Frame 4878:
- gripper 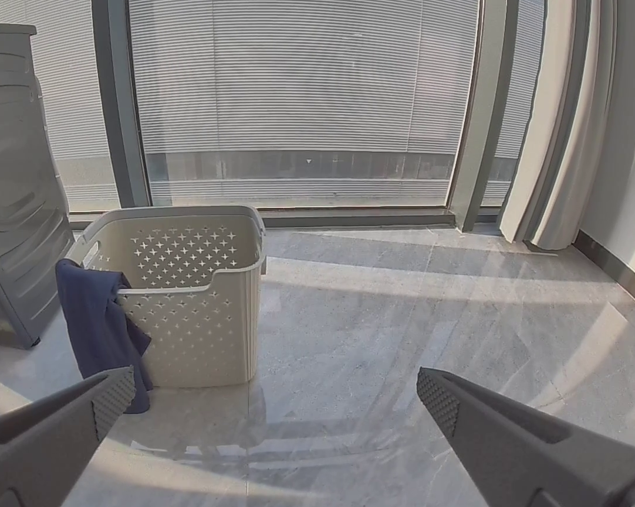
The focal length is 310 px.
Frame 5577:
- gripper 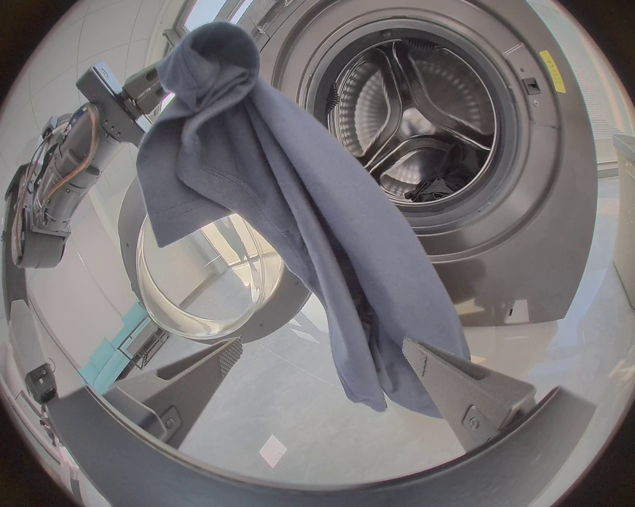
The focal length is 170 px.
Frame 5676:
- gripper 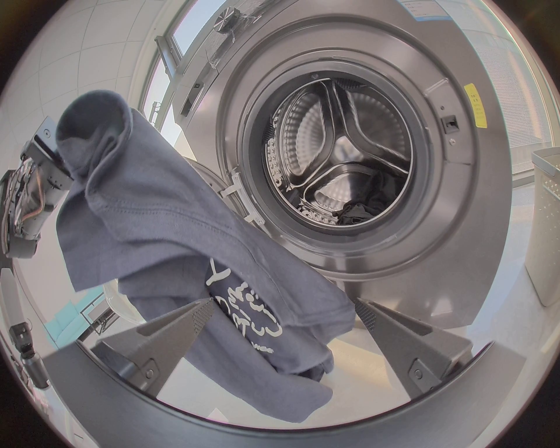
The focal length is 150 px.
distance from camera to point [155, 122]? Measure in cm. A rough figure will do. 160
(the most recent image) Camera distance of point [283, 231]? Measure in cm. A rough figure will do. 33
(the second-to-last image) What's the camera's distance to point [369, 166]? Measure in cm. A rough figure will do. 52
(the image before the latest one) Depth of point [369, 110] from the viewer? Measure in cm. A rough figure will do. 41
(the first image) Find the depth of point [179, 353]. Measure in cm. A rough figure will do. 57
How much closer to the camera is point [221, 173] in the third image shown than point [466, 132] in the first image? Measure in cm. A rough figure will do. 95
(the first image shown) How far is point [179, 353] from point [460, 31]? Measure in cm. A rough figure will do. 153
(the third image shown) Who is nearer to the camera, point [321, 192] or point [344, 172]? point [344, 172]
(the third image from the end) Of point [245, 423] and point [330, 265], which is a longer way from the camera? point [330, 265]
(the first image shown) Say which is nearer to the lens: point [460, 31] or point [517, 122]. point [460, 31]
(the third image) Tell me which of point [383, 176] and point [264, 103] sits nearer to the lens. point [264, 103]
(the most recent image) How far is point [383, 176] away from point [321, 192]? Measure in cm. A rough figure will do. 25
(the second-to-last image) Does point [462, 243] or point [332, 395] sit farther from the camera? point [332, 395]
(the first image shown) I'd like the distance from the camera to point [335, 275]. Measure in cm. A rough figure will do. 107
